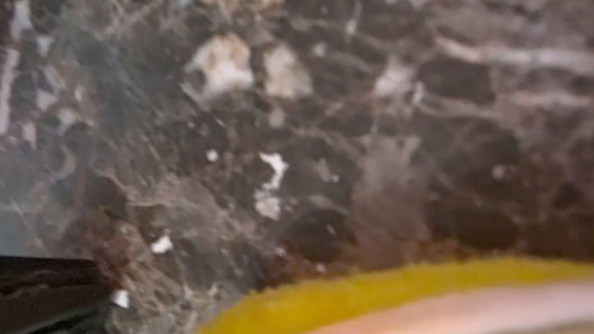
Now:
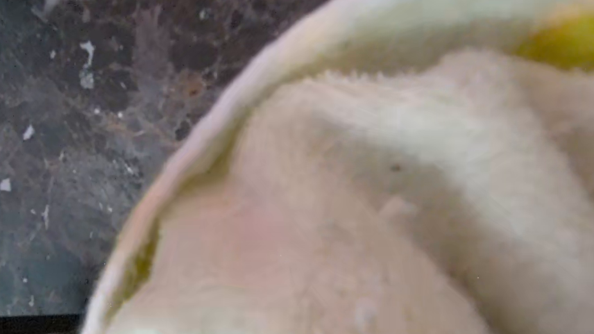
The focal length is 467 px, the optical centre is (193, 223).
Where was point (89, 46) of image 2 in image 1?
[276, 161]
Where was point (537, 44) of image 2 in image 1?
out of view
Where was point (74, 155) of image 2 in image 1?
[234, 295]
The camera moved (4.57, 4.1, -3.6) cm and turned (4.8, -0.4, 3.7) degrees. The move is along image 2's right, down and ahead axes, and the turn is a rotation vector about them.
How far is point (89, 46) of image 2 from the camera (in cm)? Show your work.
Match in image 1: (276, 161)
Lens distortion: small, but non-square pixels can throw off triangulation
Depth by eye: about 12.9 cm
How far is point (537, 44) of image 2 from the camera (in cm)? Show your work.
Match in image 1: out of view, so can't triangulate
Depth by eye: about 7.2 cm
